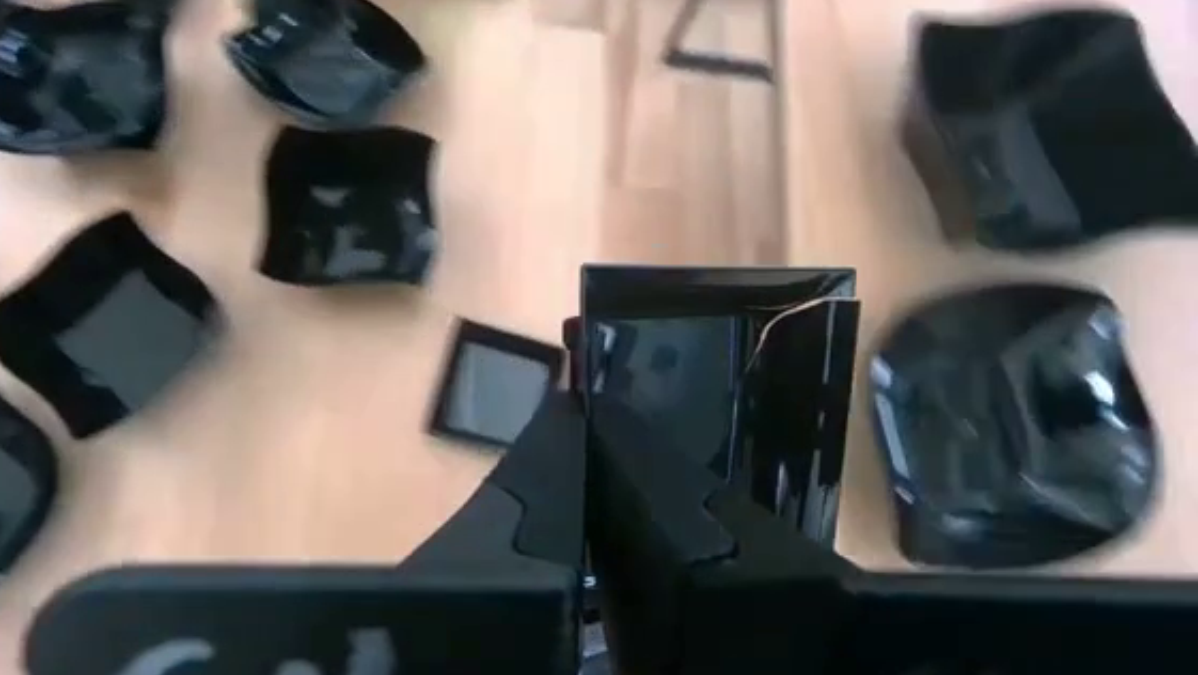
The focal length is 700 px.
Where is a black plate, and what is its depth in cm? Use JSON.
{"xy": [109, 321], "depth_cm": 35.8}
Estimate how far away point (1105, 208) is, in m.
0.23
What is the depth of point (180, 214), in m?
0.38
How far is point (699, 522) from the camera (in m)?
0.07
